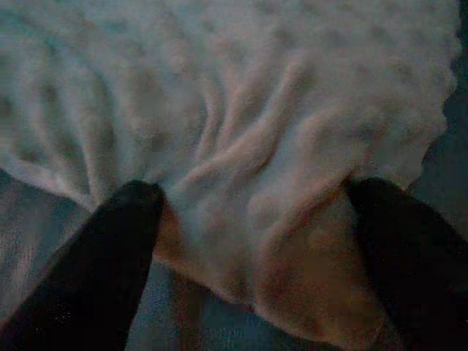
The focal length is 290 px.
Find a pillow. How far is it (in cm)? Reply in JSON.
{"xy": [247, 106], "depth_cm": 8.9}
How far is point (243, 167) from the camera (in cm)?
8.8
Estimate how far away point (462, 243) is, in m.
0.063
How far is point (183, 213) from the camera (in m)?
0.091
